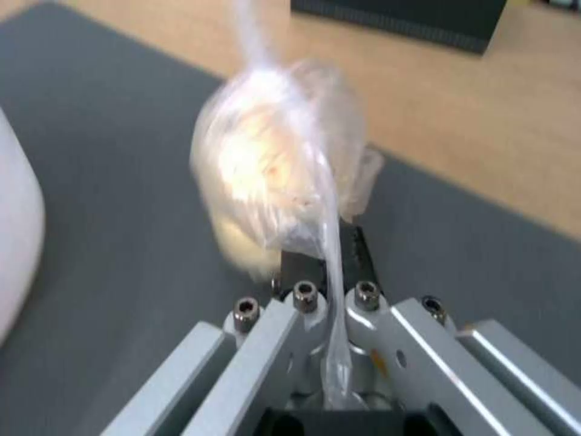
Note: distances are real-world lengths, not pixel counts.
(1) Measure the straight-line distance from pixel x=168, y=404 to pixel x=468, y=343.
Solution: Just about 7.5 centimetres.
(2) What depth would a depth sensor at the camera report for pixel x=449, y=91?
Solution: Close to 25.6 centimetres.
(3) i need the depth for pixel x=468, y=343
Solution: I'd estimate 7.9 centimetres.
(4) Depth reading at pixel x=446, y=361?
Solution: About 6.8 centimetres from the camera.
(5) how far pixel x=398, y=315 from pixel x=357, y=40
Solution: Estimated: 26.4 centimetres.
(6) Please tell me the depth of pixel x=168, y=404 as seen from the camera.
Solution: I'd say 6.2 centimetres.
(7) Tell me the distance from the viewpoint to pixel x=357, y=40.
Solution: Roughly 29.4 centimetres.
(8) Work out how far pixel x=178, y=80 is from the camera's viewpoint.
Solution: The depth is 25.9 centimetres.
